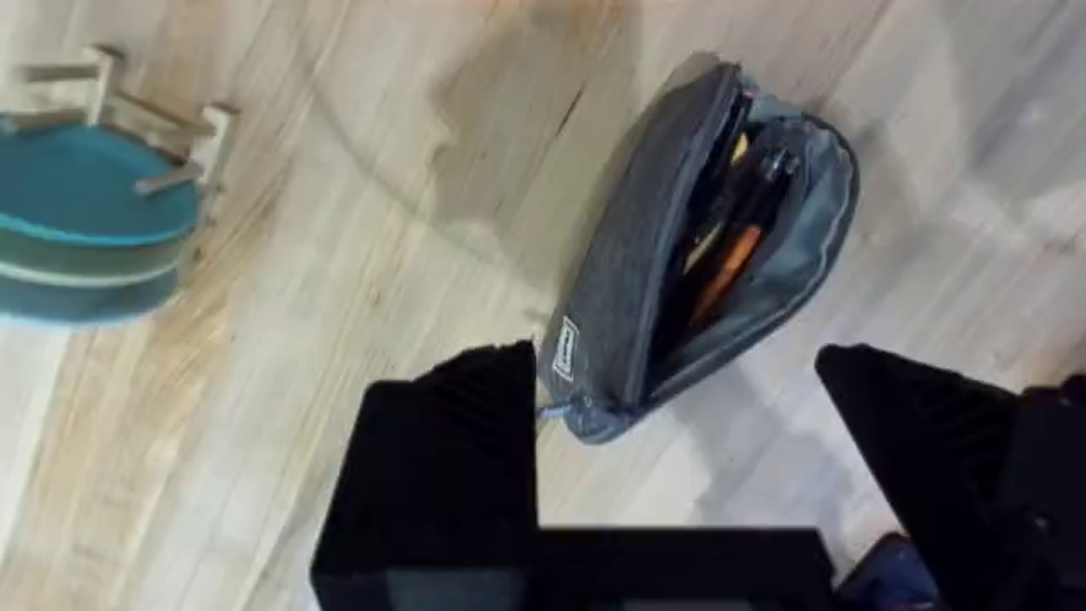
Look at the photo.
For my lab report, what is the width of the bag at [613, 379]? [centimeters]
12.3 centimeters
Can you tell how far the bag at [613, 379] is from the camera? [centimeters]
34.0 centimeters
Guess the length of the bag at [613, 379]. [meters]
0.199 meters
